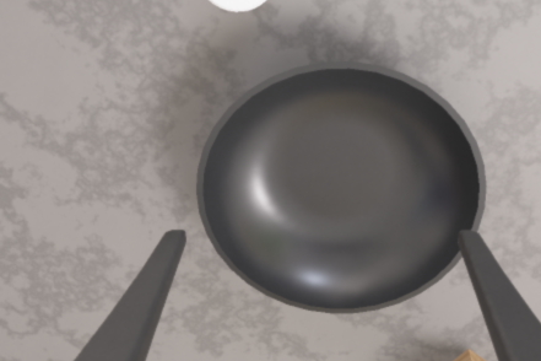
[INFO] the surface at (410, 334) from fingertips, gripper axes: Right: 0.051m, down: 0.154m, forward: 0.129m
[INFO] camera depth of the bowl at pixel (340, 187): 0.298m
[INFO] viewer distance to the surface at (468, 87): 0.278m
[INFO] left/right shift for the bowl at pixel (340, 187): Right: 0.010m
